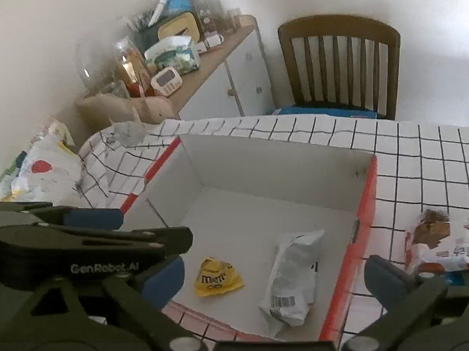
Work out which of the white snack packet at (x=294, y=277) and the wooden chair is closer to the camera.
the white snack packet

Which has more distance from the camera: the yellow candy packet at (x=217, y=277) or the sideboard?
the sideboard

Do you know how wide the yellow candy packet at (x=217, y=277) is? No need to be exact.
53 mm

